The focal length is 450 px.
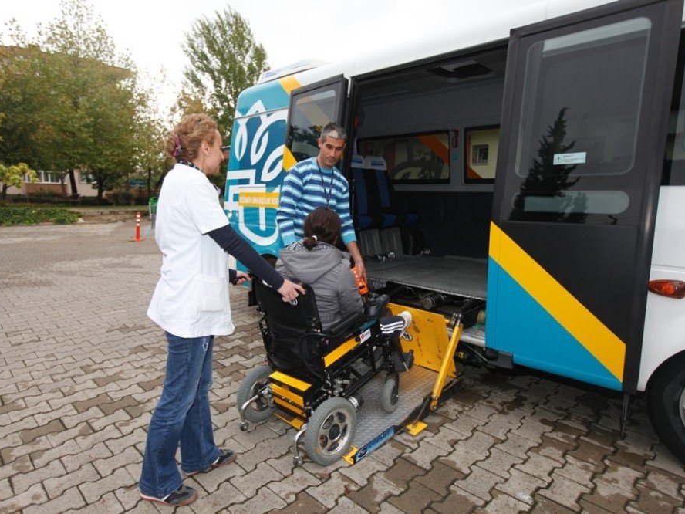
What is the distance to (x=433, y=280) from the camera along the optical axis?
449 cm

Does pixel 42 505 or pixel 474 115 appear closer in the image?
pixel 42 505

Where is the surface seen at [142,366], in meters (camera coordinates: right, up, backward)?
(-1.96, -1.08, -4.33)

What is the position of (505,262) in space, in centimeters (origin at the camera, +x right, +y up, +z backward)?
(111, -4, -310)

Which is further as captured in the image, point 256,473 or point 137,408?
point 137,408

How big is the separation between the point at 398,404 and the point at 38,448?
251 centimetres

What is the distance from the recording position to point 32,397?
366 centimetres

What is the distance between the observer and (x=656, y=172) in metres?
2.53

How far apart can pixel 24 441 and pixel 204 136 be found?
2.50 m

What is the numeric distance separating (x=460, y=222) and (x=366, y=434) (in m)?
3.98

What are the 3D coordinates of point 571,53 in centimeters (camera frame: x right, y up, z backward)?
(142, 126, -284)

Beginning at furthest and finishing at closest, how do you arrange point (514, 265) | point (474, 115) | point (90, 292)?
point (90, 292) → point (474, 115) → point (514, 265)

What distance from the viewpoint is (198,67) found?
2973 cm

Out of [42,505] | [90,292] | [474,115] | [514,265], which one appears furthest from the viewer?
[90,292]

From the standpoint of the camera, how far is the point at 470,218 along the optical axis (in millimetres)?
6245

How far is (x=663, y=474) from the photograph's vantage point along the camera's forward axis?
108 inches

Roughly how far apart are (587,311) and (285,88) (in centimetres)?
380

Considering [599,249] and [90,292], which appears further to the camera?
[90,292]

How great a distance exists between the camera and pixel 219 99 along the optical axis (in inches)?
1164

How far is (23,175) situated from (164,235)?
3656cm

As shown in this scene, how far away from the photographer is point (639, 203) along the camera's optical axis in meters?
2.59

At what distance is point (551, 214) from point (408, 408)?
170 centimetres

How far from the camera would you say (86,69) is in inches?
1071
